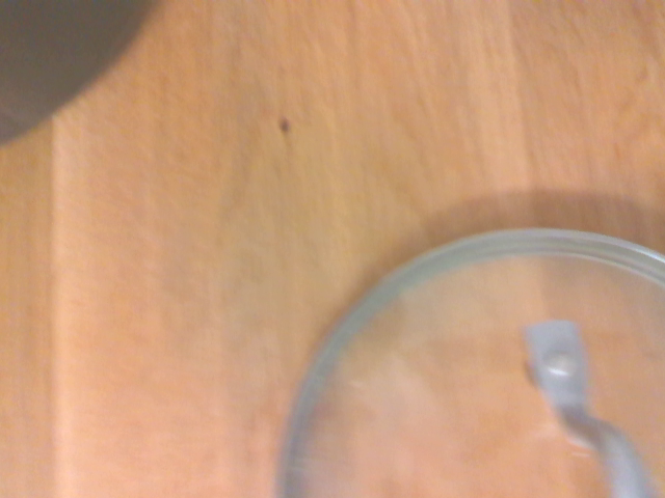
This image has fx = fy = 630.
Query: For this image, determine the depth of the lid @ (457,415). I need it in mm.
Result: 194
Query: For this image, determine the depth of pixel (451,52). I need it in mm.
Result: 214
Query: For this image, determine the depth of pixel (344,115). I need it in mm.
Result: 210
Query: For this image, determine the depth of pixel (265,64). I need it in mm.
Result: 214
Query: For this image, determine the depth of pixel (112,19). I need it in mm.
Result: 214
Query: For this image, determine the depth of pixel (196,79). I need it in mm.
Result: 213
